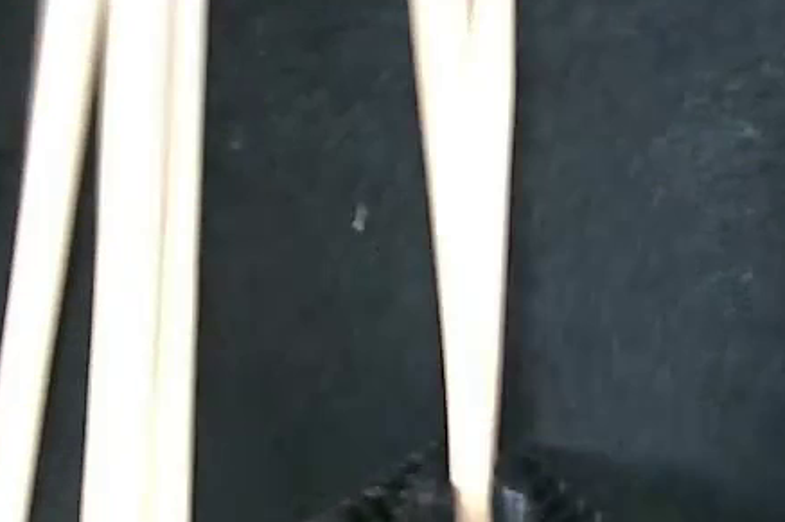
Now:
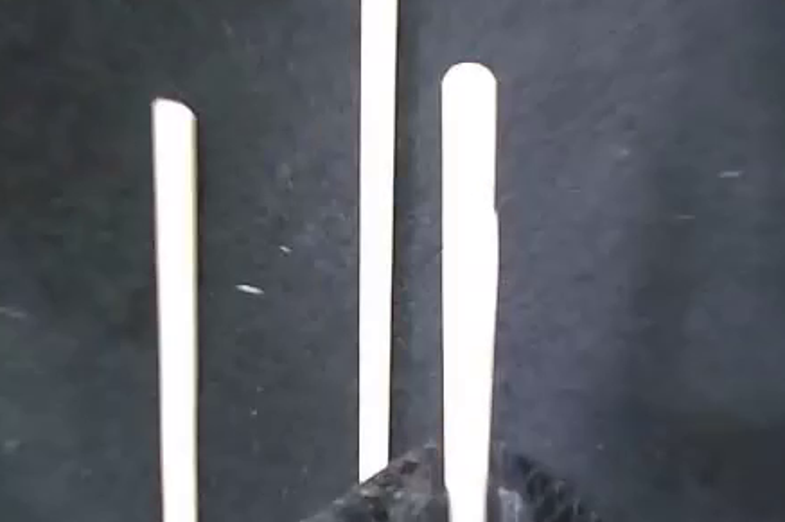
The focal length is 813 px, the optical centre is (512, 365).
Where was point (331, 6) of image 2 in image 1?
out of view
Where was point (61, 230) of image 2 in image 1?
out of view
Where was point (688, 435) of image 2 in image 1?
out of view
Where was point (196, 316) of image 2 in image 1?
[91, 205]
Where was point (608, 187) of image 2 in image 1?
[738, 183]
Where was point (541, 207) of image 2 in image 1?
[638, 185]
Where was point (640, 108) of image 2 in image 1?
out of view
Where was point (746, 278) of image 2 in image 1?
out of view
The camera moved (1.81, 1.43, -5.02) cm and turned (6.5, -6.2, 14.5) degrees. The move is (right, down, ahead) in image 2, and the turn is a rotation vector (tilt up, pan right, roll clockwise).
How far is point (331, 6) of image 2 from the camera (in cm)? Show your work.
Same point in image 1: out of view, so can't triangulate
Estimated depth ≈ 14.7 cm
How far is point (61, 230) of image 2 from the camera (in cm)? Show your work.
Same point in image 1: out of view, so can't triangulate
Estimated depth ≈ 16.0 cm
